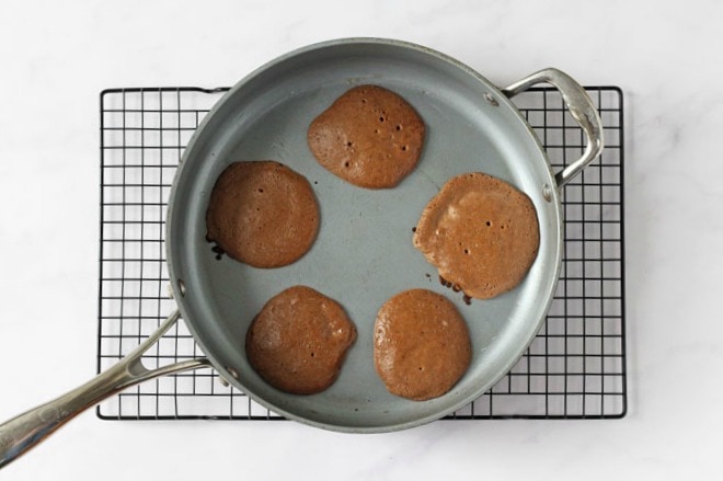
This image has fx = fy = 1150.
Estimate how far the wire cooling rack at (x=535, y=380) lies from the pan rim at (x=178, y=281) in the physical scene. Reply in plain English.
=> The pan rim at (x=178, y=281) and the wire cooling rack at (x=535, y=380) sit about 28.8 centimetres from each other.
Checking: how far is the wire cooling rack from my camera right now? Reply in plain English.
=> The wire cooling rack lies at roughly 90.5 centimetres from the camera.
The chocolate pancake at (x=479, y=235) width? Reply in plain English.
=> The chocolate pancake at (x=479, y=235) measures 9.3 centimetres across.
Measure the width of the wire cooling rack from the image. Reply in plain English.
=> The estimated width of the wire cooling rack is 41.1 centimetres.
